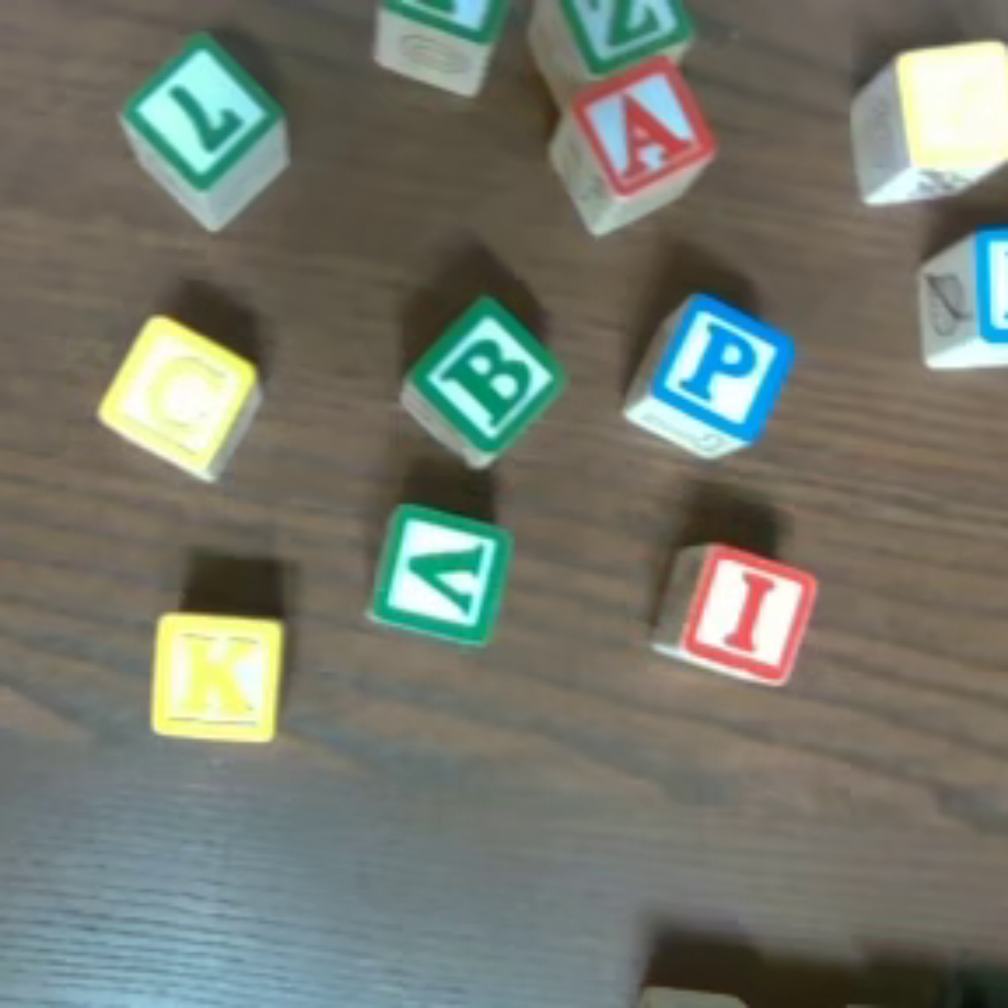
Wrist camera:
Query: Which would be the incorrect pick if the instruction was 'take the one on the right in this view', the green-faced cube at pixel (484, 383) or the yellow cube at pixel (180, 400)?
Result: The yellow cube.
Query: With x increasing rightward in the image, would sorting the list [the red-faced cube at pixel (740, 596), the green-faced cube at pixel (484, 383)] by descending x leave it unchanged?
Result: Yes.
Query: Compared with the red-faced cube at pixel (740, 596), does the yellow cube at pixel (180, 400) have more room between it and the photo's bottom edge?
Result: Yes.
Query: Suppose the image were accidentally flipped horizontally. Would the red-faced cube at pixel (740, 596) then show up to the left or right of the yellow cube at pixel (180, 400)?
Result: Left.
